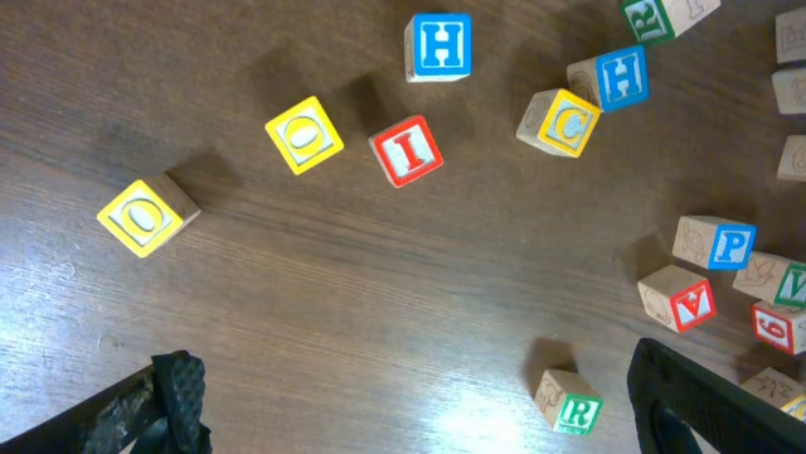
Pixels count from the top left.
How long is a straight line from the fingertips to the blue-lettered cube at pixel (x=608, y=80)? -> around 21 centimeters
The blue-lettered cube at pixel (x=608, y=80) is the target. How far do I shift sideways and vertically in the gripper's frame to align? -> right 12 centimeters, up 5 centimeters
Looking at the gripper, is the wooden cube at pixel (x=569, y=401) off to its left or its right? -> right
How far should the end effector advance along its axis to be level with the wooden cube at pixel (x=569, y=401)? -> around 12 centimeters
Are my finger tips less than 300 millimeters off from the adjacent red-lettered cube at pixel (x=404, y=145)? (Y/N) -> Y
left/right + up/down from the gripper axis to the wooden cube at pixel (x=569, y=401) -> right 11 centimeters, down 15 centimeters
